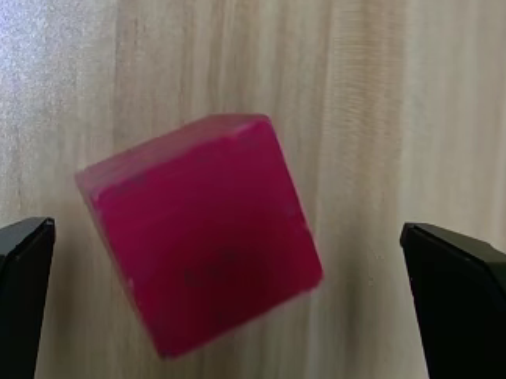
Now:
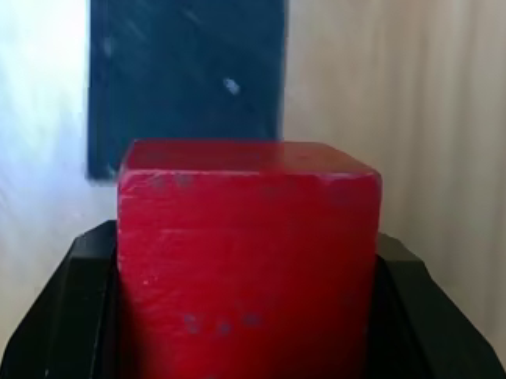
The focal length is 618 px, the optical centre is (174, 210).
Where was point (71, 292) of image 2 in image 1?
on the gripper
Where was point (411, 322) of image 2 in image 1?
on the gripper
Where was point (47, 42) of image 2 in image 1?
out of view
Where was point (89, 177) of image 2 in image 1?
out of view
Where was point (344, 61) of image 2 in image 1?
out of view
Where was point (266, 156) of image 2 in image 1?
on the gripper
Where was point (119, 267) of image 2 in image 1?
on the gripper
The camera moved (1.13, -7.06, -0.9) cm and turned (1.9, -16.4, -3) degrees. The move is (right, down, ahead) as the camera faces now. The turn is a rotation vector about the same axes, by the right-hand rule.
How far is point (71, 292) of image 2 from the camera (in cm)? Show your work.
In image 1: it moves with the camera, so can't triangulate
Estimated depth ≈ 9.8 cm
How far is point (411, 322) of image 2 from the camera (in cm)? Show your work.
In image 1: it moves with the camera, so can't triangulate
Estimated depth ≈ 9.2 cm
